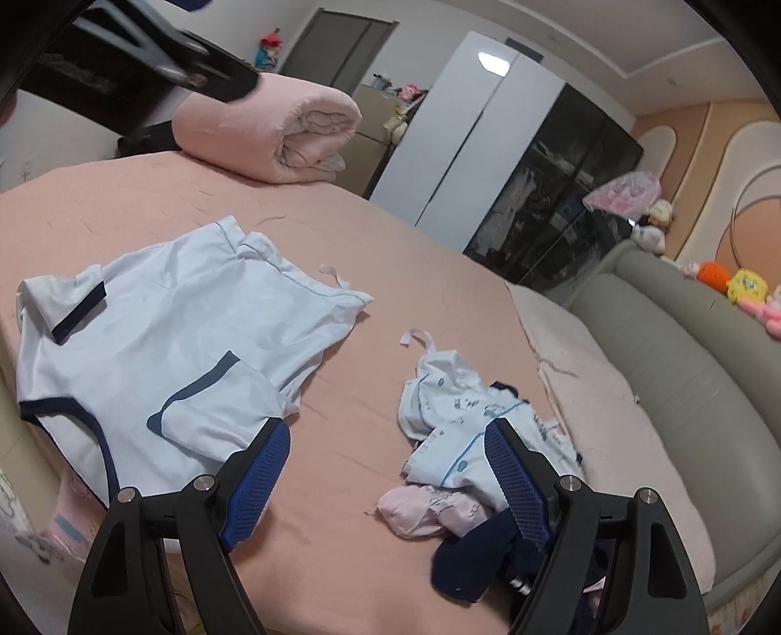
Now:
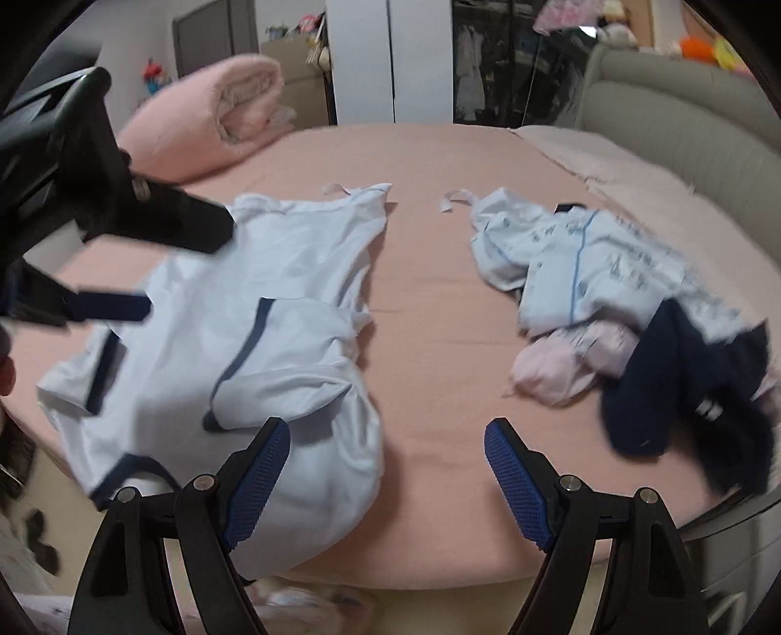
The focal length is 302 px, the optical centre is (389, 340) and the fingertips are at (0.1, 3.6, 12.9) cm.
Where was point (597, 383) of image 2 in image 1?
[442, 534]
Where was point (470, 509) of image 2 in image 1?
[306, 574]
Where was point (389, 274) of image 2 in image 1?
[330, 379]
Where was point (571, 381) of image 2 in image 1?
[418, 525]
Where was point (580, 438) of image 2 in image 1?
[408, 566]
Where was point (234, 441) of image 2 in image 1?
[166, 446]
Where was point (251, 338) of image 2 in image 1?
[207, 377]
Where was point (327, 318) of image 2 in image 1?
[268, 398]
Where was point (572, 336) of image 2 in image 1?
[436, 495]
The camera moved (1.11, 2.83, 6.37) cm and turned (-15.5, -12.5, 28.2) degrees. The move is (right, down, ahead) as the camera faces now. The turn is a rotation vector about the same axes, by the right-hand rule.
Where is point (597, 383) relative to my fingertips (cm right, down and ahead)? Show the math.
Match in image 1: (442, 534)
Lens distortion: too large to triangulate
Estimated depth ≈ 18.4 cm
Right of the camera ≈ 15.5 cm
Down from the camera ≈ 3.2 cm
Offset = (right, down, depth) - fingertips = (15.5, 3.2, 18.4) - (0.1, 3.6, 12.9) = (15.4, -0.4, 5.5) cm
Between the fingers? no
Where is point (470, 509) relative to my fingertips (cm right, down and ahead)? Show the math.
Match in image 1: (306, 574)
Lens distortion: too large to triangulate
Estimated depth ≈ 14.4 cm
Right of the camera ≈ 4.5 cm
Down from the camera ≈ 9.4 cm
Offset = (right, down, depth) - fingertips = (4.5, 9.4, 14.4) - (0.1, 3.6, 12.9) = (4.4, 5.8, 1.5) cm
Between the fingers? no
